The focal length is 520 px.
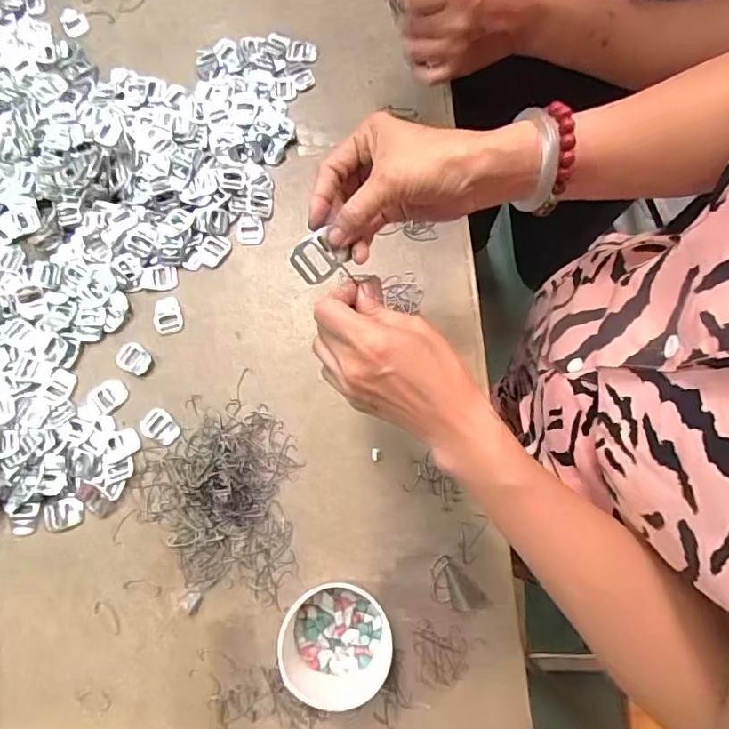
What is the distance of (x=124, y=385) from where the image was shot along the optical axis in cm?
55.0

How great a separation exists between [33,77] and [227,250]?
32.1cm

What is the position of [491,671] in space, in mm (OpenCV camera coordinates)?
(119, 290, 500)

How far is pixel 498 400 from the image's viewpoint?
115.4 cm

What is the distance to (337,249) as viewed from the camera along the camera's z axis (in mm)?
341

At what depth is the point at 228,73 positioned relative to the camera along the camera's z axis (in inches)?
24.16

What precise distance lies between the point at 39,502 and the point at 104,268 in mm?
252

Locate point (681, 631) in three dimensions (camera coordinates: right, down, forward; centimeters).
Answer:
(16.0, 13.5, 26.8)

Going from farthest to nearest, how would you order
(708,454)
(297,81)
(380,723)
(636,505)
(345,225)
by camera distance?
(297,81) → (380,723) → (345,225) → (636,505) → (708,454)

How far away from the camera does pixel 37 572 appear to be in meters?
0.516

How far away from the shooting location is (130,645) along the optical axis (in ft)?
1.652

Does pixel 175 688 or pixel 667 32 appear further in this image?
pixel 175 688

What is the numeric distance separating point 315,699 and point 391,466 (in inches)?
8.28

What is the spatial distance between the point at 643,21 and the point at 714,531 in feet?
1.356

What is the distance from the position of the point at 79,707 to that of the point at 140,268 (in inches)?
17.13

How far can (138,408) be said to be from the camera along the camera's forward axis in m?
0.546

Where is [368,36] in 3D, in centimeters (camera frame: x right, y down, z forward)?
(0.4, -41.2, 64.1)

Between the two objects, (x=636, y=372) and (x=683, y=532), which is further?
(x=636, y=372)

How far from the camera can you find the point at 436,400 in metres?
0.316

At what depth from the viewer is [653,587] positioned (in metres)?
0.284

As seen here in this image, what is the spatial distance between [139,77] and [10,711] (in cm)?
68.2

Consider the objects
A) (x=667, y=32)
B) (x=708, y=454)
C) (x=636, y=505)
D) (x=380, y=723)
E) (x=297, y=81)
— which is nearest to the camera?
(x=708, y=454)

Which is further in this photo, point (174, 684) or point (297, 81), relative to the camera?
point (297, 81)
